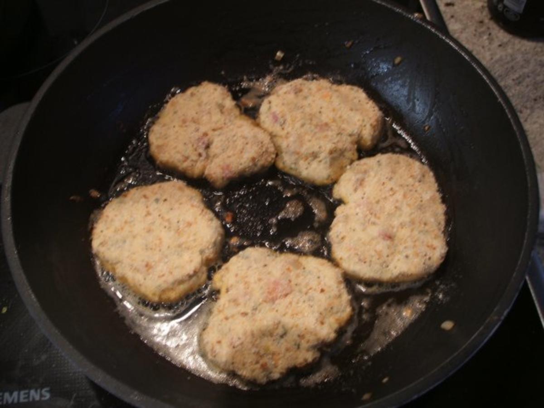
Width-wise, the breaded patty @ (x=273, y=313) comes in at 3.7 inches.
